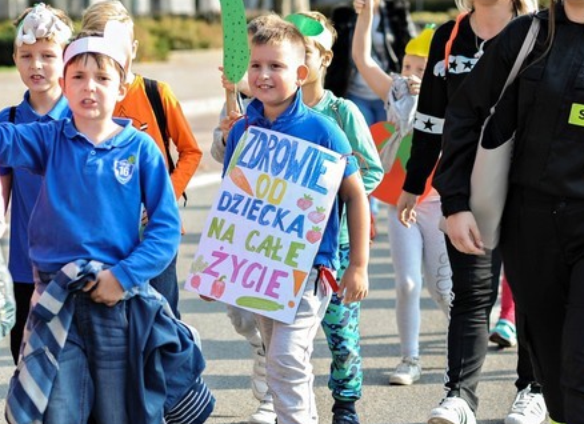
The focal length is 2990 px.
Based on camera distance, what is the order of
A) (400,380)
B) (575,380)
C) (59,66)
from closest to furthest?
(575,380)
(59,66)
(400,380)

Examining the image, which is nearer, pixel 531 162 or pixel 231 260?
pixel 531 162

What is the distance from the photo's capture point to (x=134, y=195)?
9680 mm

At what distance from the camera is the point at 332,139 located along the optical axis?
36.7 ft

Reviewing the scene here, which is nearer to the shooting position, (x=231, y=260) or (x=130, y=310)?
(x=130, y=310)

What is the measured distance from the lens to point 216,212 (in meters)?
11.6

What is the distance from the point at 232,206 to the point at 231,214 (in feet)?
0.10

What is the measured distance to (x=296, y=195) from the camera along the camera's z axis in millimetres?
11189

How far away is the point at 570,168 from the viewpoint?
9.44 metres

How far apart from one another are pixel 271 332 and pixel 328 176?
2.12 ft

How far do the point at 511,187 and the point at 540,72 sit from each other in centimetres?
48

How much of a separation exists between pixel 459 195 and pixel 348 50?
9.83 m

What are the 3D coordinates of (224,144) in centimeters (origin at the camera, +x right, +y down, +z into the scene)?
(-28, -28, 1238)

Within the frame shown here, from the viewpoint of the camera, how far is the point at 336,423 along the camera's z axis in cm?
1254

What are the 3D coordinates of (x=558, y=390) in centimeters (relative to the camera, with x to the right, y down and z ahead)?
(87, 58, 983)

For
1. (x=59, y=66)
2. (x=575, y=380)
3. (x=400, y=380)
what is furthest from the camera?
(x=400, y=380)

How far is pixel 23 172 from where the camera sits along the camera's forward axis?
433 inches

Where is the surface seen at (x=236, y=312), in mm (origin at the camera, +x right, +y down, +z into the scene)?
(-216, 393, 11673)

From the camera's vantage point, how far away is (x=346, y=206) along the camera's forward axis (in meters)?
11.4

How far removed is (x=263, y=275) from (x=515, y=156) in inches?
66.8

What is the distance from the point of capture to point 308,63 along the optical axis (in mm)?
12178

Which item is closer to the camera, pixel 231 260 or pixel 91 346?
pixel 91 346

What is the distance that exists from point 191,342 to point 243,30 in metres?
2.47
